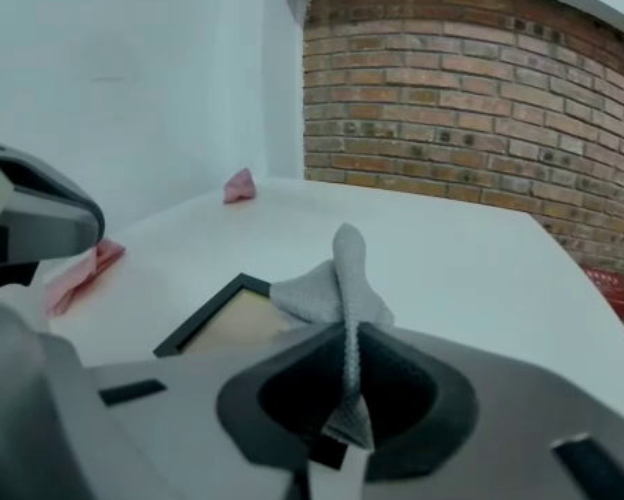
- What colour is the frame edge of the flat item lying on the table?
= The frame edge is black.
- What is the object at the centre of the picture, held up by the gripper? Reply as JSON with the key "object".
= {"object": "grey cloth"}
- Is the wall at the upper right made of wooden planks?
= No, it's made of bricks.
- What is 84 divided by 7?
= It's 12.
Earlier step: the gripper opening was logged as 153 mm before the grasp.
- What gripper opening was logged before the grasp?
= The gripper opening was logged as 153 mm.
- Camera distance of point (x=338, y=87) (mm)? Just the number.
= 572
